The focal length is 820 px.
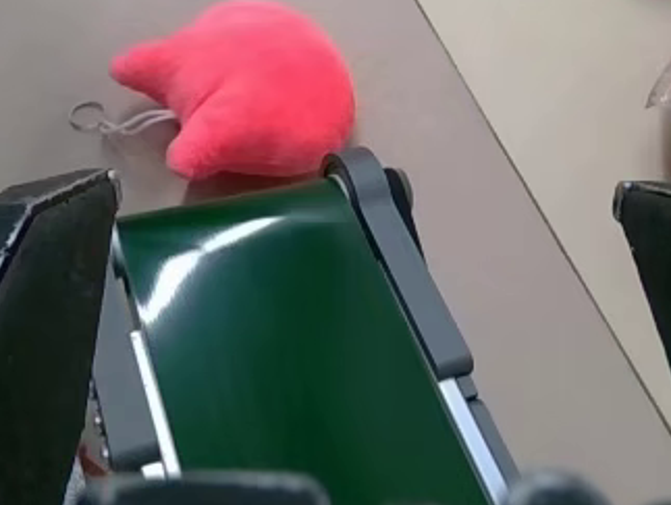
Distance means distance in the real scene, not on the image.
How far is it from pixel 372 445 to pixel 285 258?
0.219 feet

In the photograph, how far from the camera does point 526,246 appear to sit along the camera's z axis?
1.219 feet

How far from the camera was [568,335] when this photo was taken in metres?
0.349

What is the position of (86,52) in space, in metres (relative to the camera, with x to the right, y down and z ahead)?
(-0.118, -0.094, 0.377)

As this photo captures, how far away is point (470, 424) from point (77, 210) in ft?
0.618

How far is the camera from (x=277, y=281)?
26.9 centimetres

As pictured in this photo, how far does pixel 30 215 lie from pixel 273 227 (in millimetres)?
206

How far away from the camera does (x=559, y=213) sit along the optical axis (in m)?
0.385

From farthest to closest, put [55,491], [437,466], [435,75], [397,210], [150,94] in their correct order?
[435,75] > [150,94] > [397,210] > [437,466] > [55,491]

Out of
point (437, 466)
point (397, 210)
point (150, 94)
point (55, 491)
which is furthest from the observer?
point (150, 94)

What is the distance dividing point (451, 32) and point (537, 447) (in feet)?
0.753

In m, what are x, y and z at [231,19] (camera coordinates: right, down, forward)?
(-0.044, -0.098, 0.338)

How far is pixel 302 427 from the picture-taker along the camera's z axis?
24.4 centimetres

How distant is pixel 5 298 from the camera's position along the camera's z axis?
6.6cm

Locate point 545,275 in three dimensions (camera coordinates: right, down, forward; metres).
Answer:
(0.092, 0.009, 0.365)

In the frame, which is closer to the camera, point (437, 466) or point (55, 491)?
point (55, 491)

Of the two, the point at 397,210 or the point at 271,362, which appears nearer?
the point at 271,362

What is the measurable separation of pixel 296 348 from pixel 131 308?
0.170 feet

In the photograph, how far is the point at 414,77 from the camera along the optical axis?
0.418 metres

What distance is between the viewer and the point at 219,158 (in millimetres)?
318

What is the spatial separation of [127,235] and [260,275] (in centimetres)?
4.5

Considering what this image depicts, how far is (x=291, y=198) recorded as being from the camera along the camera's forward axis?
0.286 metres

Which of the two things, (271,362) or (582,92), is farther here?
(582,92)
